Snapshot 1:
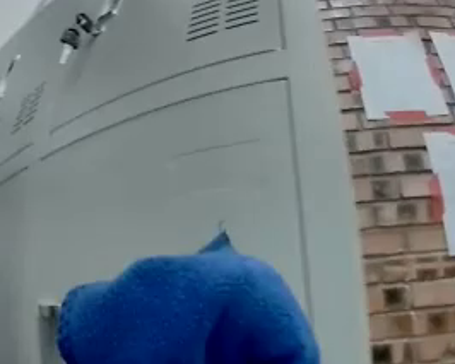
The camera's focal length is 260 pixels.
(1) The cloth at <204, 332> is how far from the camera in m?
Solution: 0.084 meters
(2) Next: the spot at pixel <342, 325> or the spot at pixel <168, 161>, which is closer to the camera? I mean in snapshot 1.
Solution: The spot at pixel <342, 325>
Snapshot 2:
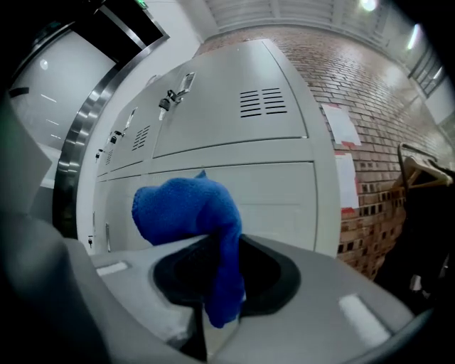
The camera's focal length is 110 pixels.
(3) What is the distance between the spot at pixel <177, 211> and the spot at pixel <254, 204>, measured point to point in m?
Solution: 0.079 meters
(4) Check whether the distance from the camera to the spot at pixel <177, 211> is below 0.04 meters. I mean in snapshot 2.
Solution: No
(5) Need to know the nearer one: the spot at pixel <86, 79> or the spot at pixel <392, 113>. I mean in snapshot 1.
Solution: The spot at pixel <86, 79>
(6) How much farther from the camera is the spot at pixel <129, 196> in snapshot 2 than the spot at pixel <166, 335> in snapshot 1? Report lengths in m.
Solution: 0.112 meters
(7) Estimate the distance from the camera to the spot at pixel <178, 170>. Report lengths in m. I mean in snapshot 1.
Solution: 0.187 meters
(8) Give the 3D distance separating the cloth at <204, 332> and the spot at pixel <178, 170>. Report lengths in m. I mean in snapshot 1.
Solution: 0.123 meters
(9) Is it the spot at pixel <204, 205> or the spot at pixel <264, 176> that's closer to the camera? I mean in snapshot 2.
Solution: The spot at pixel <204, 205>
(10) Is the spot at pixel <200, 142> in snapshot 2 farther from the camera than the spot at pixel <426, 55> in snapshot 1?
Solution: No
